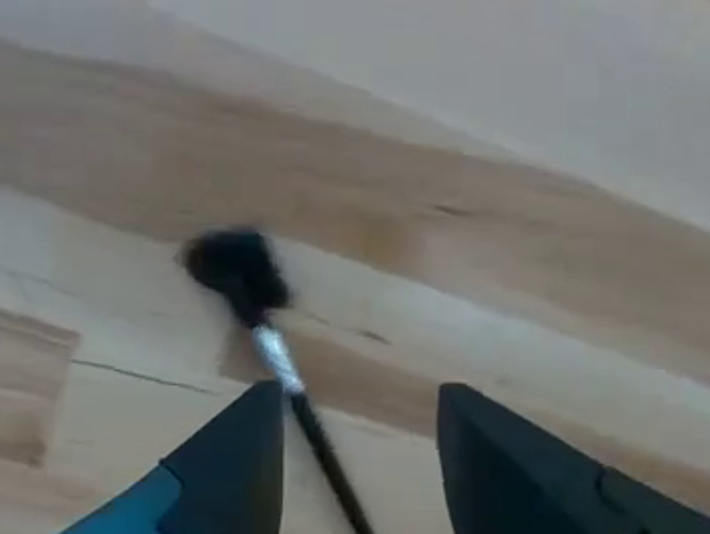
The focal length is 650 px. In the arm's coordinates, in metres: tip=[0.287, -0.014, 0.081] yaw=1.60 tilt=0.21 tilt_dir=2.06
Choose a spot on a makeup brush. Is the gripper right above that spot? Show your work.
Makeup brush: at (229, 257)
Going straight down, the gripper lands at: (295, 298)
Error right in the picture ≈ -0.019 m
Error up in the picture ≈ 0.013 m
Picture right, in the arm's axes = (cos(yaw), sin(yaw)) = (cos(1.60), sin(1.60)) = (-0.029, 1.000)
Picture up, in the arm's axes = (-sin(yaw), cos(yaw)) = (-1.000, -0.029)
Move = error right · picture right + error up · picture up = -0.019 · (-0.029, 1.000) + 0.013 · (-1.000, -0.029) = (-0.012, -0.019) m
Goal = tip + move = (0.287, -0.014) + (-0.012, -0.019) = (0.275, -0.033) m
Distance to move = √((-0.012)² + (-0.019)²) = 0.022 m
Lined up (within 0.02 m)? 0.022 ≥ 0.02, so no
